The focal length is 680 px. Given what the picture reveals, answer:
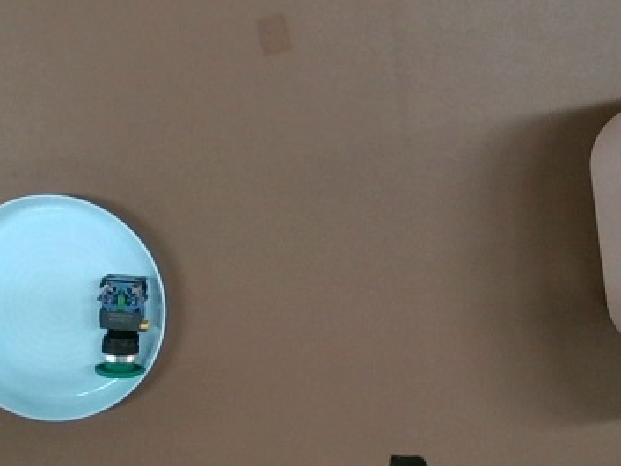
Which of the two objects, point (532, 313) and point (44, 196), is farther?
point (532, 313)

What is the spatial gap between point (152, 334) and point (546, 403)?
12.88 inches

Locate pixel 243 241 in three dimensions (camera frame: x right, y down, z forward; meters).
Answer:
(-0.055, 0.007, 0.551)

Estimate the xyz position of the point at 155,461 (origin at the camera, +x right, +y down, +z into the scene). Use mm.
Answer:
(-131, 192, 568)

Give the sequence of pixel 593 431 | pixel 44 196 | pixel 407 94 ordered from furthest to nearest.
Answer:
pixel 593 431 > pixel 407 94 > pixel 44 196

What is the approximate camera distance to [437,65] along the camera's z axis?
0.546m

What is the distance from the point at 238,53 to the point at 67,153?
0.522ft

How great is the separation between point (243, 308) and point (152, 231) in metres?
0.098

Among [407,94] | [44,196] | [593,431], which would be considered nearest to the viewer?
[44,196]

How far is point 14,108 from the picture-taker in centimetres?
52.4

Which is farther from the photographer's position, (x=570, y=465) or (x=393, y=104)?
(x=570, y=465)

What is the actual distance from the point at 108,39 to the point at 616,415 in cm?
51.4

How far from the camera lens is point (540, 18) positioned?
54.8 cm

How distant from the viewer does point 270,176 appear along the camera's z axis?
0.546 metres

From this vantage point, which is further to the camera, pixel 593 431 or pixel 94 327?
pixel 593 431

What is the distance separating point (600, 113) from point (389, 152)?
0.168m

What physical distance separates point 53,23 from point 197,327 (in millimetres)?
272

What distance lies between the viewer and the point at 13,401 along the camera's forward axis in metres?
0.538

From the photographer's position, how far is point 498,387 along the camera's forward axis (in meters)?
0.581

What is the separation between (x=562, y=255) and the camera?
57.2 cm

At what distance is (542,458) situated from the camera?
0.590m

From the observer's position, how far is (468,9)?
1.780 ft

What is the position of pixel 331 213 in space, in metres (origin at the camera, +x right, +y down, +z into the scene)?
(0.016, -0.016, 0.554)
